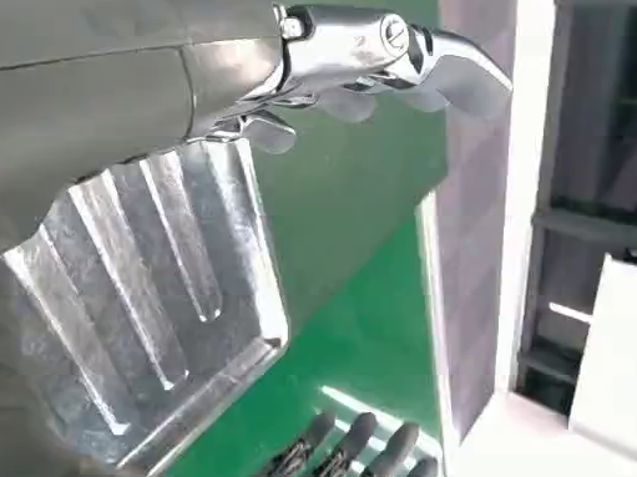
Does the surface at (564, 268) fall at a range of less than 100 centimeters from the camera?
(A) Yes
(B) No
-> (B) No
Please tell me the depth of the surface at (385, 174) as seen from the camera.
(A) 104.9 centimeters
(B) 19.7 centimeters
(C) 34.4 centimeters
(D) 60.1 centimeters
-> (D) 60.1 centimeters
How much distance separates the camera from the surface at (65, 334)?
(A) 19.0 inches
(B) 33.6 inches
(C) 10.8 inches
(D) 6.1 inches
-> (C) 10.8 inches
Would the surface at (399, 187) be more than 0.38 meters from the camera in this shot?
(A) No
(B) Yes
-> (B) Yes
